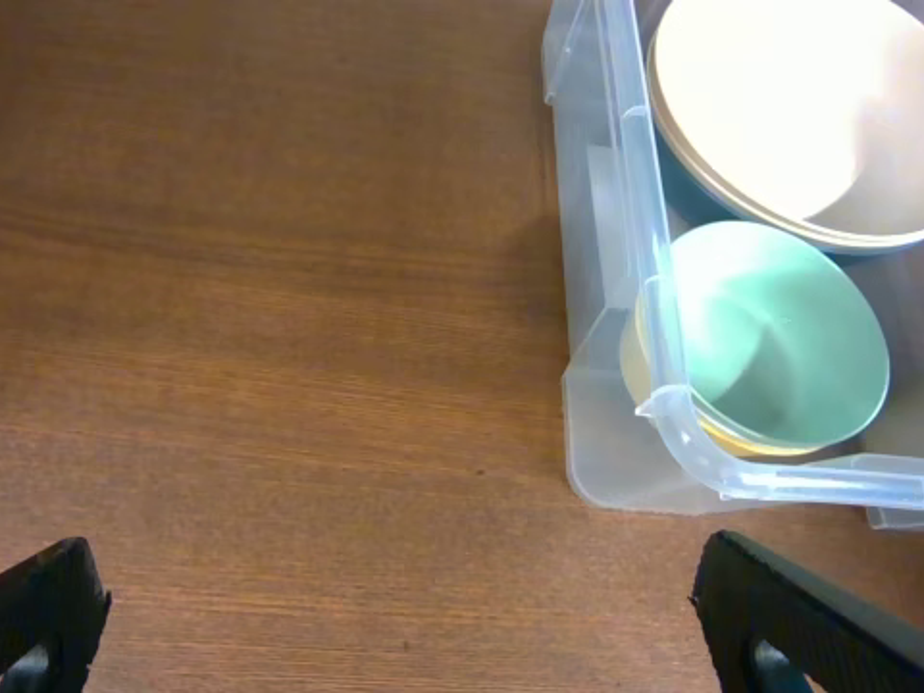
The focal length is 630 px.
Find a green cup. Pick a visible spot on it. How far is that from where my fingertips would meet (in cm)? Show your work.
Where the fingertips would meet: at (399, 569), depth ≈ 9.5 cm
Green cup: at (782, 335), depth ≈ 35.1 cm
Forward = object depth - fingertip depth = 35.1 - 9.5 = 25.6 cm
Right of the fingertips ≈ 21.4 cm
Down from the fingertips ≈ -4.1 cm
Distance = sqrt(forward^2 + right^2 + down^2) = sqrt(25.6^2 + 21.4^2 + (-4.1)^2) = 33.6 cm
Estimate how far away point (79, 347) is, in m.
0.325
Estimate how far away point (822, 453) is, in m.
0.352
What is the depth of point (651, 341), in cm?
22.2
